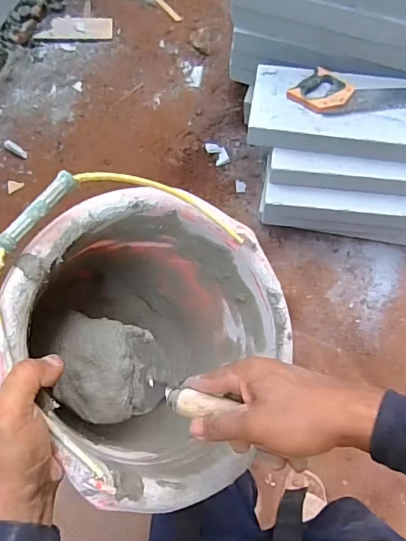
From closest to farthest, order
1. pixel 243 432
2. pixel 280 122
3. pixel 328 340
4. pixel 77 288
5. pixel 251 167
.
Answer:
1. pixel 243 432
2. pixel 77 288
3. pixel 280 122
4. pixel 328 340
5. pixel 251 167

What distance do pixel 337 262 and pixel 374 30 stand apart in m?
0.645

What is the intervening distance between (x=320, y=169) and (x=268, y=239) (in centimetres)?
29.6

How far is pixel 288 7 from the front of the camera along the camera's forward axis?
1.218 m

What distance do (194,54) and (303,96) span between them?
588 millimetres

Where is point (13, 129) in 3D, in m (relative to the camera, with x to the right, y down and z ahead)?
(-0.613, -0.453, 1.602)

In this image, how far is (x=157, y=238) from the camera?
19.68 inches

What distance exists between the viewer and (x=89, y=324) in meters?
0.463

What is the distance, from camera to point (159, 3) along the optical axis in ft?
5.803

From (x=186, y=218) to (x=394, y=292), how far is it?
3.955 ft

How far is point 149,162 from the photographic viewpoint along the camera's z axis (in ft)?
5.178

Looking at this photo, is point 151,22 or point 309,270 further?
point 151,22

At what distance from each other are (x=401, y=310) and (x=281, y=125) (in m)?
0.683

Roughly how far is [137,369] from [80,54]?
5.069 ft

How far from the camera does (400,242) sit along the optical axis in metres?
1.507

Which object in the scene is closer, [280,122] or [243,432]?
[243,432]

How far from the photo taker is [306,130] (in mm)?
1263

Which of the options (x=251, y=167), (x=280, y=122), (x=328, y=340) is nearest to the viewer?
(x=280, y=122)

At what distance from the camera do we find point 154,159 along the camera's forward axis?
5.193ft

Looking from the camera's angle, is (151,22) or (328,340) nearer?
(328,340)

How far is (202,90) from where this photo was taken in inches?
64.84

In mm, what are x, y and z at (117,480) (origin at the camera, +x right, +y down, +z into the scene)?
(-72, 177, 384)

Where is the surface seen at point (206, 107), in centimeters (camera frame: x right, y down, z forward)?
(1.4, -53.8, 163.1)
